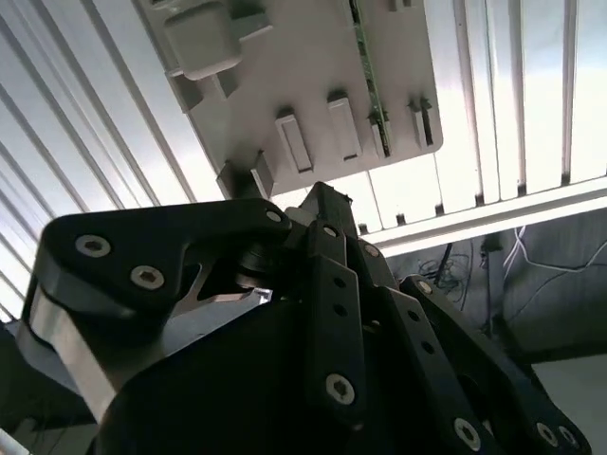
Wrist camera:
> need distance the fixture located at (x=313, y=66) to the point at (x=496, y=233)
1.26 meters
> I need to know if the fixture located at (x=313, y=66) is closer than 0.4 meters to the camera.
yep
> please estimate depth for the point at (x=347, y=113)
0.32 meters
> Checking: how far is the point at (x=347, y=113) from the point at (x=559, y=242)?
1.39 meters
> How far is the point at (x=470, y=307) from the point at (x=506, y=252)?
0.29 meters
